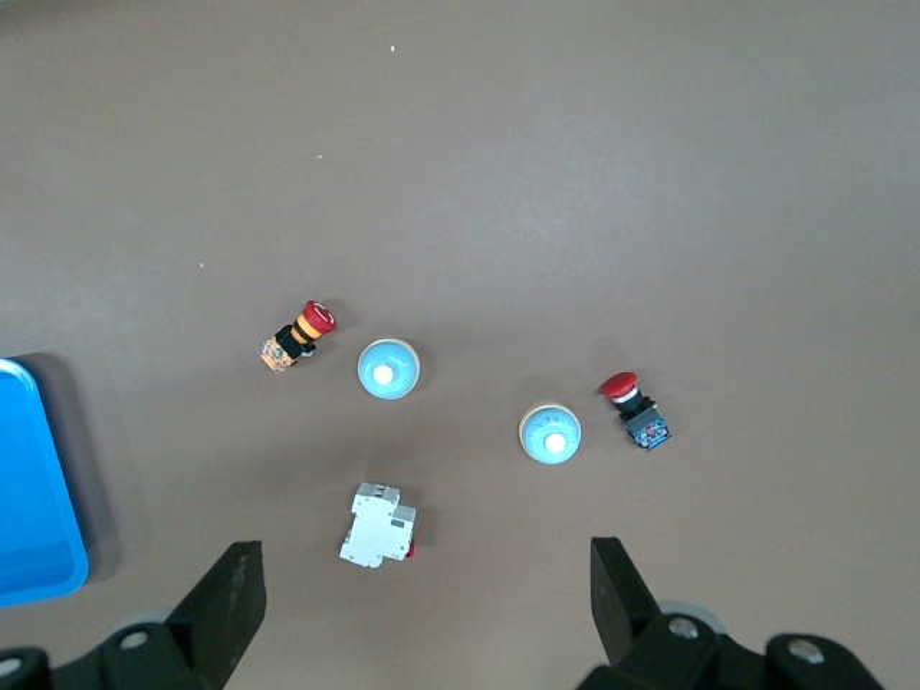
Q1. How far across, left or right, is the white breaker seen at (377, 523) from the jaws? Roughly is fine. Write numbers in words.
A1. Left seventy-five millimetres.

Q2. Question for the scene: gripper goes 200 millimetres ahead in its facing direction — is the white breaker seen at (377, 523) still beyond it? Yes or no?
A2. Yes.

